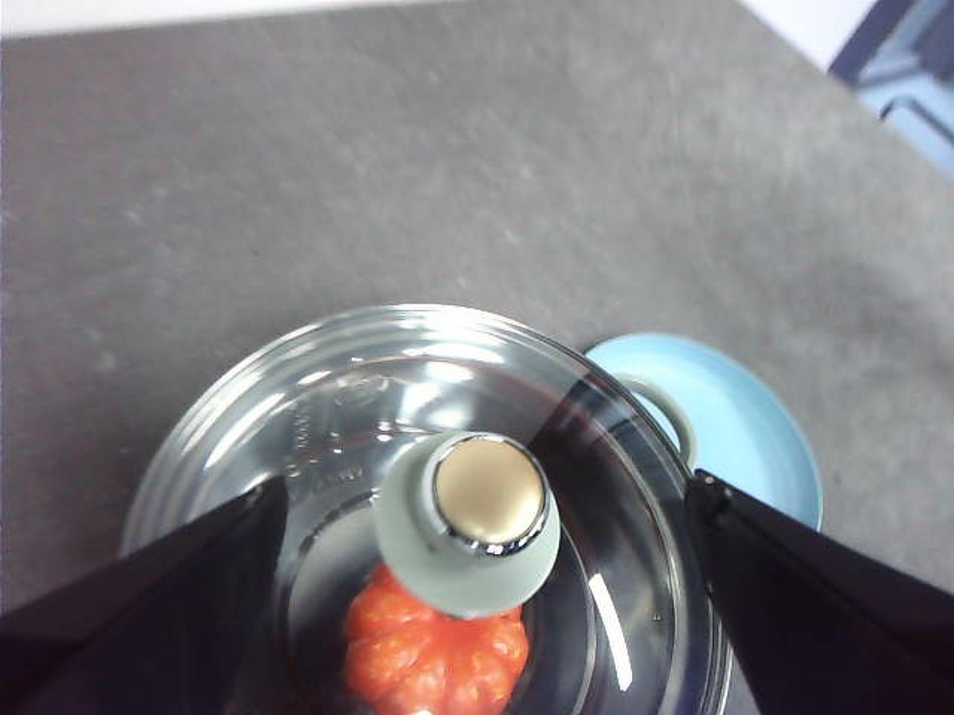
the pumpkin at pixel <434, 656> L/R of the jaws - left
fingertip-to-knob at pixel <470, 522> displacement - 6 mm left, 57 mm down, 75 mm forward
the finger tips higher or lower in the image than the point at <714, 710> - higher
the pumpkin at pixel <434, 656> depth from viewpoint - 262 mm
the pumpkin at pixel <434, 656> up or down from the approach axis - down
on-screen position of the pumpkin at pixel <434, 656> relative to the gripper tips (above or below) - below
